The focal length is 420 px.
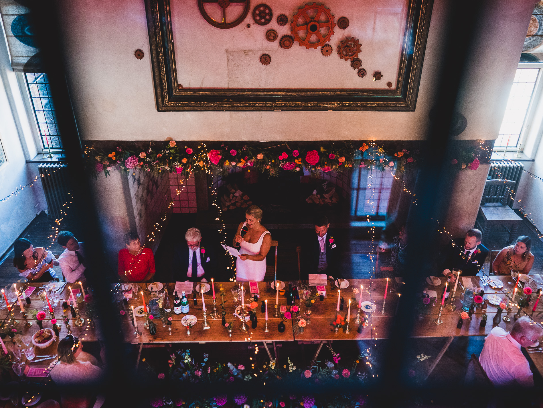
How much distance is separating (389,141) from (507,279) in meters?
2.30

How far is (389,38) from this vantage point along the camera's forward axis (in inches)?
204

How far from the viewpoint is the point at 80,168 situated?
98 centimetres

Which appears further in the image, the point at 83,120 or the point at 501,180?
the point at 501,180

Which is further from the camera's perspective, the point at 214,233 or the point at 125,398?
the point at 214,233

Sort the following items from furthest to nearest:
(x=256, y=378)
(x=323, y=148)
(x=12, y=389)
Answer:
(x=323, y=148) → (x=256, y=378) → (x=12, y=389)

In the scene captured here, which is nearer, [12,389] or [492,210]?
[12,389]

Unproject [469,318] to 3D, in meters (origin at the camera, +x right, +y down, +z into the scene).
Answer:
(2.19, 1.26, 4.71)

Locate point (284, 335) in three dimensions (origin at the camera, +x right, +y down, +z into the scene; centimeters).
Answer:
(14, 141, 453)

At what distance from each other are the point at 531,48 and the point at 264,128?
5.28 metres

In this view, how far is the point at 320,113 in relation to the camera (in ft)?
18.6

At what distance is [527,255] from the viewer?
211 inches

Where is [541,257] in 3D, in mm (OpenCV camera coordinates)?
(4703, 926, 7380)

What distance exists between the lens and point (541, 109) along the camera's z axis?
7860 millimetres

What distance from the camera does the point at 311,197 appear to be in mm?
8665

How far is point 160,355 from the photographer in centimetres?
528

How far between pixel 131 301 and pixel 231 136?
97.7 inches

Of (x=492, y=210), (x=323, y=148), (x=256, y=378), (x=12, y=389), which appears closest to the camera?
(x=12, y=389)

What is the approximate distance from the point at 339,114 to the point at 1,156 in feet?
18.9

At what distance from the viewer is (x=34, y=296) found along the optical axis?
16.3 ft

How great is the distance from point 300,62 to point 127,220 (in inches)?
135

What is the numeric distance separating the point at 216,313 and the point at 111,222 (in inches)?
103

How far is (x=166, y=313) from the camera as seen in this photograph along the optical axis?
466 centimetres
